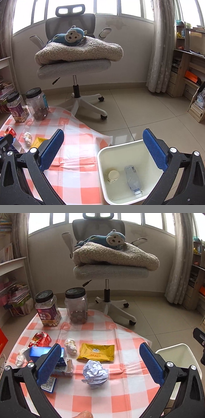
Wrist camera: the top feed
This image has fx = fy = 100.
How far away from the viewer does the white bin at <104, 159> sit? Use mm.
The white bin at <104, 159> sits about 332 millimetres away.
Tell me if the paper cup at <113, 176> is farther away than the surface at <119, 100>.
no
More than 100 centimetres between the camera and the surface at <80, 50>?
no
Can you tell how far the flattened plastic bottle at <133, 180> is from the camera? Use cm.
About 36.4 centimetres.
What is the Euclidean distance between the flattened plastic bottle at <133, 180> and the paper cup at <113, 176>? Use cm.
Estimated: 11.6 centimetres.
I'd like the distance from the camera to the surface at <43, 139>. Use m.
I'd estimate 0.333 metres.
